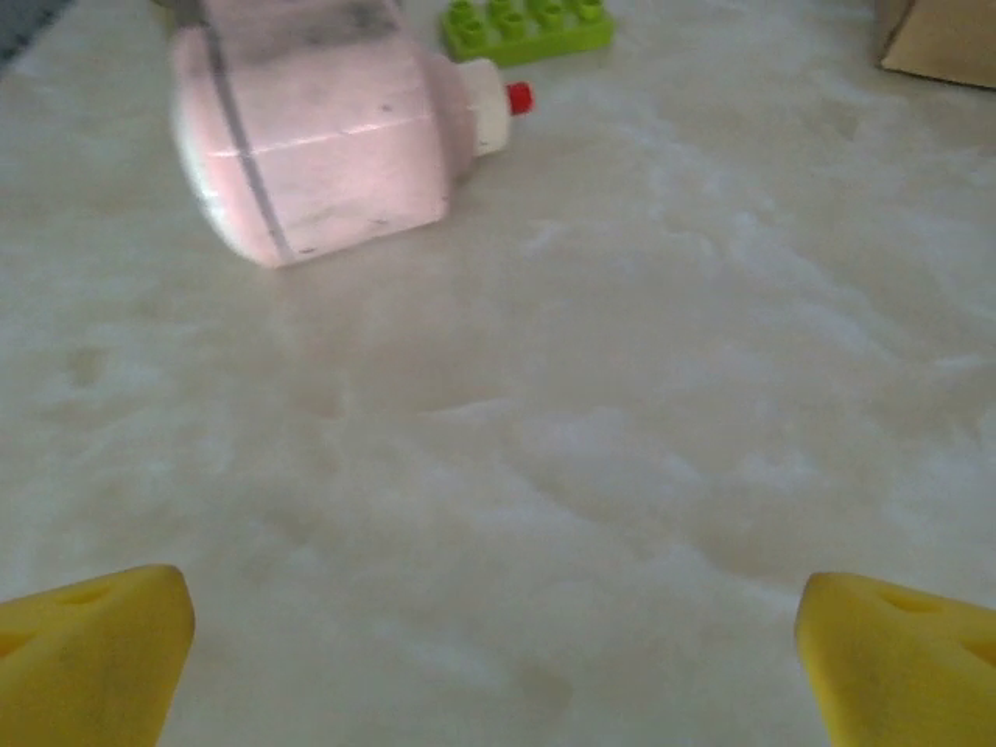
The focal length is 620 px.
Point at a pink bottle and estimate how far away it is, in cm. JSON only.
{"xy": [329, 131], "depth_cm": 14.4}
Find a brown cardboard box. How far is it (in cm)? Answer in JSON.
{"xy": [942, 38], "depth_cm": 21.4}
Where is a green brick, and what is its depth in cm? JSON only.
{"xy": [528, 25], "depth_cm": 24.0}
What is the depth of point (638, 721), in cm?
12.0
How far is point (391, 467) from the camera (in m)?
0.151
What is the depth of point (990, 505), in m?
0.141
